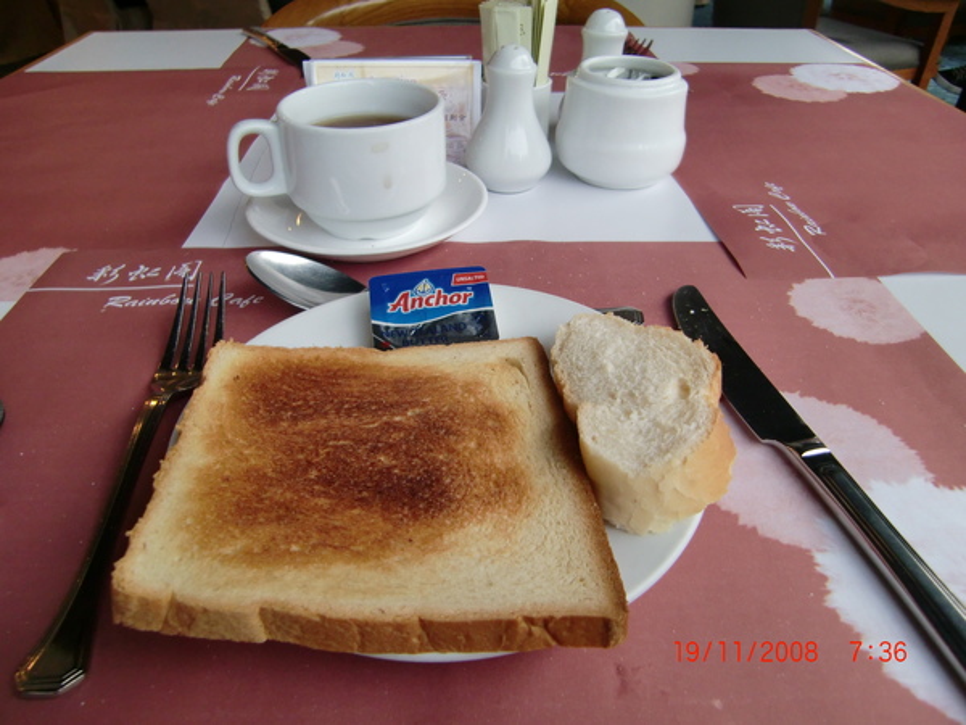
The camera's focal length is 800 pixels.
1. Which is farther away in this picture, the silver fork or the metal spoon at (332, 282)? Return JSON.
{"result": "metal spoon"}
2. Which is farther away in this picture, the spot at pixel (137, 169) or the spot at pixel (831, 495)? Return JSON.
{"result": "spot at pixel (137, 169)"}
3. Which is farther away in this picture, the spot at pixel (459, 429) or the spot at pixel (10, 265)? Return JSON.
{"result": "spot at pixel (10, 265)"}
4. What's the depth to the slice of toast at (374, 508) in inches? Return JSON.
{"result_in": 9}
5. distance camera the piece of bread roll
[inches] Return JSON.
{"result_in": 10}
